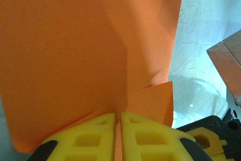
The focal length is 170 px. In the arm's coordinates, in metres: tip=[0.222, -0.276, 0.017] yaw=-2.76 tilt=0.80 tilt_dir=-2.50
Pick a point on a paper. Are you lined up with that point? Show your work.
Paper: pixel (83, 37)
Spot straight below the gripper: (113, 119)
Gap right in the image ~ -0.018 m
Gap up in the image ~ 0.047 m
Image right, in the arm's axes = (cos(yaw), sin(yaw)) = (cos(-2.76), sin(-2.76)) = (-0.928, -0.372)
Image up, in the arm's axes = (-sin(yaw), cos(yaw)) = (0.372, -0.928)
Move = gap right * image right + gap up * image up = -0.018 * (-0.928, -0.372) + 0.047 * (0.372, -0.928) = (0.034, -0.037) m
Goal = tip + move = (0.222, -0.276) + (0.034, -0.037) = (0.256, -0.313) m
Length of the move = sqrt(0.034**2 + (-0.037)**2) = 0.050 m
Lined up (within 0.02 m)? 0.050 >= 0.02, so no
